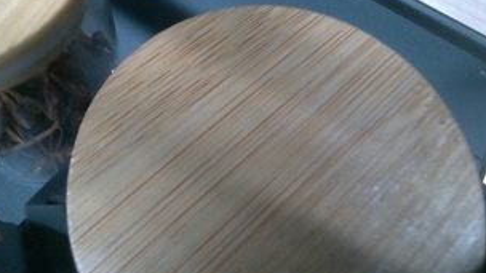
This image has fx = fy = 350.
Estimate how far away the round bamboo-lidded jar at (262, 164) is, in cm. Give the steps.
Actual size ≈ 6.2 cm
Edge pixels: (71, 164), (475, 164)
Size in the image = 475 - 71 = 404 px
Distance = focal length · actual size / size in the image = 350 · 6.2 / 404 = 5.4 cm
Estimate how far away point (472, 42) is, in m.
0.17
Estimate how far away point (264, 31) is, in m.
0.06
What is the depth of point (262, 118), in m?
0.06
